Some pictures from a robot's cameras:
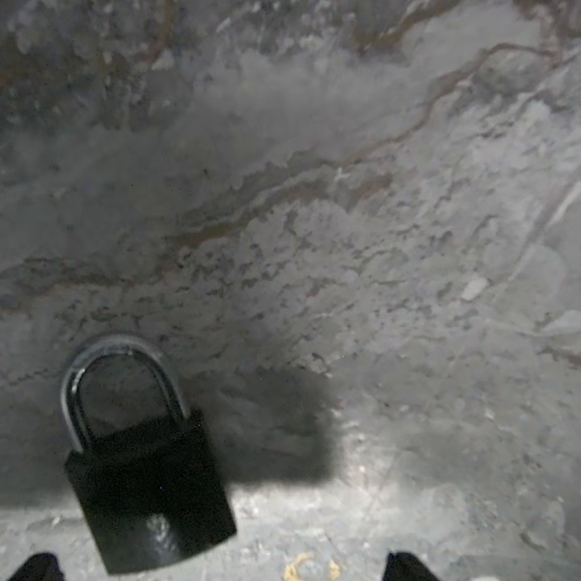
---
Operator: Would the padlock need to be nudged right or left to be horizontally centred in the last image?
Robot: right
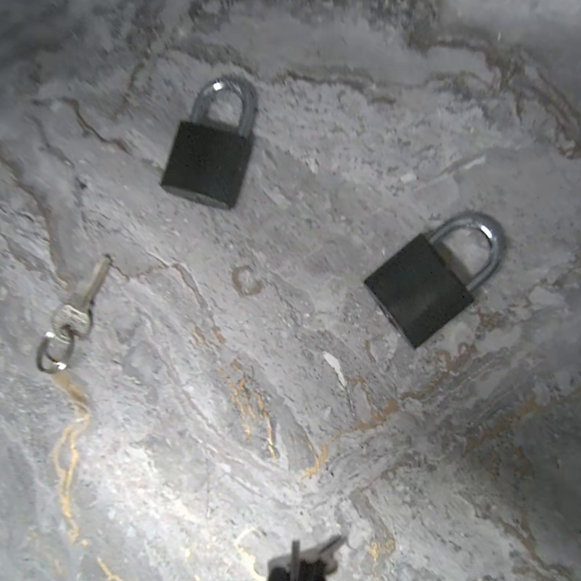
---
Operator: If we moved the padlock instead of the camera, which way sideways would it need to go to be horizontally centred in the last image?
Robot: left
